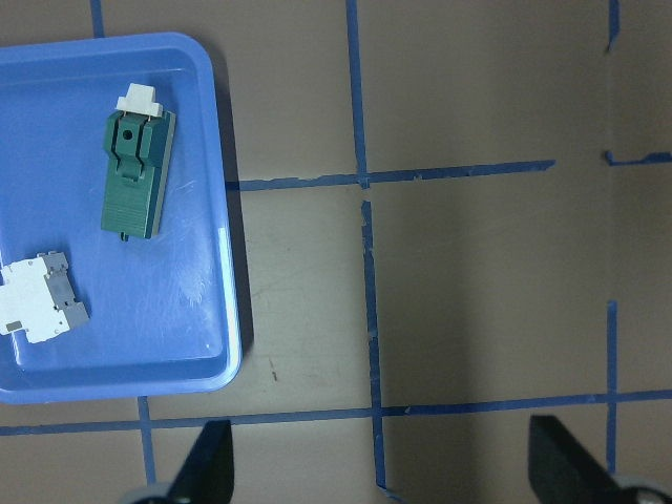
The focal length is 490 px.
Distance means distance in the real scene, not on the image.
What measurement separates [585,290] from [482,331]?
0.109 metres

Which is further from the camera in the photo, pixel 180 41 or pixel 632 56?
pixel 632 56

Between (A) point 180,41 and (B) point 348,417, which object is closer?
(A) point 180,41

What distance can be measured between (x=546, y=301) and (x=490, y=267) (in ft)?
0.219

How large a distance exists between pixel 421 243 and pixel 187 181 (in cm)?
23.6

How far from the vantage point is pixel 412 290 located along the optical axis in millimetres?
486

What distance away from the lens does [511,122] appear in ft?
1.529

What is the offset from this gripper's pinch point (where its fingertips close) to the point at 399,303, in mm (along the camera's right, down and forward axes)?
(48, -7, 327)

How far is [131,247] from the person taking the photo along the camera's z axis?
1.573 feet

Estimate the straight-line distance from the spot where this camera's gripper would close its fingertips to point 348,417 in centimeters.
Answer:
36.0

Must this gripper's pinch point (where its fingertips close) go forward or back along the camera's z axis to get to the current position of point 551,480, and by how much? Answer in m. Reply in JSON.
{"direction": "back", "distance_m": 0.031}

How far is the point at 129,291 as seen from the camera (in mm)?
485

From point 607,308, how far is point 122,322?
19.16 inches

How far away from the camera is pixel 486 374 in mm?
496

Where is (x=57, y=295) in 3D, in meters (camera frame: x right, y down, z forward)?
(-0.266, 0.039, 0.459)

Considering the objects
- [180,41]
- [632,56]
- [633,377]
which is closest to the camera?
[180,41]

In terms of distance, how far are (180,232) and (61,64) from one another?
0.601 ft

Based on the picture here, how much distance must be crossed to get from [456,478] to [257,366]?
238 mm

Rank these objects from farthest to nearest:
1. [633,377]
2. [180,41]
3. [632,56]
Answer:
[633,377] > [632,56] > [180,41]

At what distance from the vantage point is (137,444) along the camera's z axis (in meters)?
0.506

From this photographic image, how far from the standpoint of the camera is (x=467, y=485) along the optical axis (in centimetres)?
51.0

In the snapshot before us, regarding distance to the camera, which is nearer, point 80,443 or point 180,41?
point 180,41

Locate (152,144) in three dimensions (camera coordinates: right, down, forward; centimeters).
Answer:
(-16.3, -9.6, 42.7)

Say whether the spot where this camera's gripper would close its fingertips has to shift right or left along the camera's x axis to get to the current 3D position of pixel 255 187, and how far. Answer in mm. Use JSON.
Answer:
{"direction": "left", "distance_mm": 93}

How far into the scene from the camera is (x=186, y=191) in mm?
472

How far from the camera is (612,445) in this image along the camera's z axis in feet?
1.654

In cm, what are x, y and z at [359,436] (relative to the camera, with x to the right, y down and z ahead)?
(2.2, 18.9, 50.5)
